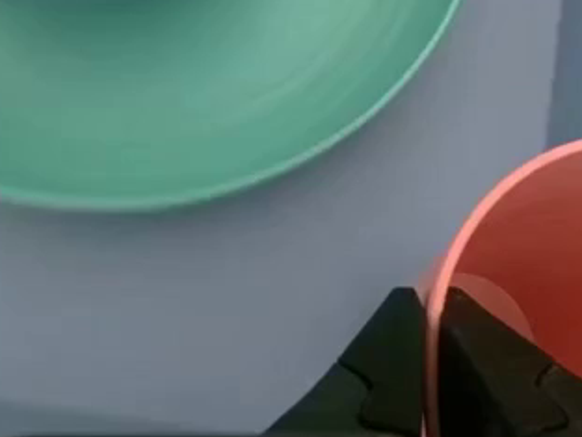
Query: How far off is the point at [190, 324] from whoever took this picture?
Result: approx. 21.9 cm
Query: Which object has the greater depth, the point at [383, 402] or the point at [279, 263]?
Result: the point at [279, 263]
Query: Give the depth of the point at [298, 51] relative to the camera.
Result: approx. 22.8 cm
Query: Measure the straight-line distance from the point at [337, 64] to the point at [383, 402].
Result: approx. 17.8 cm
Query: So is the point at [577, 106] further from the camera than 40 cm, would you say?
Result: no
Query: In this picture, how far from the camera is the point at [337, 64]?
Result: approx. 22.4 cm
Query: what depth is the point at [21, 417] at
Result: approx. 21.2 cm
